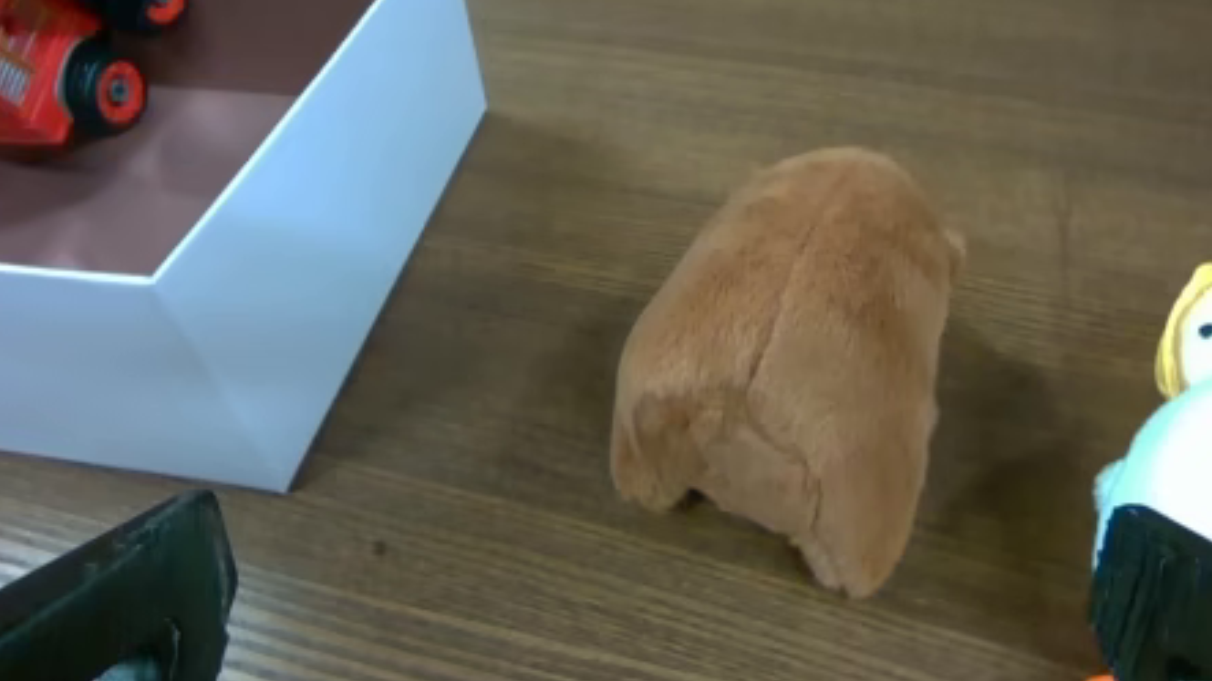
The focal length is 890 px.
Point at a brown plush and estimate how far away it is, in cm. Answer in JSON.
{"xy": [775, 403], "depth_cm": 19.6}
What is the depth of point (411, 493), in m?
0.258
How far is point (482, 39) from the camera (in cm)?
43.7
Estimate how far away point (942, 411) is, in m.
0.273
